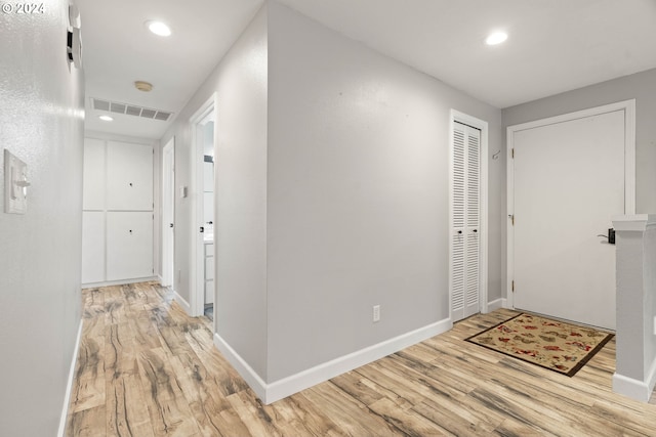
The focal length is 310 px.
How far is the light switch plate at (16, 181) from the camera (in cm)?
74.1
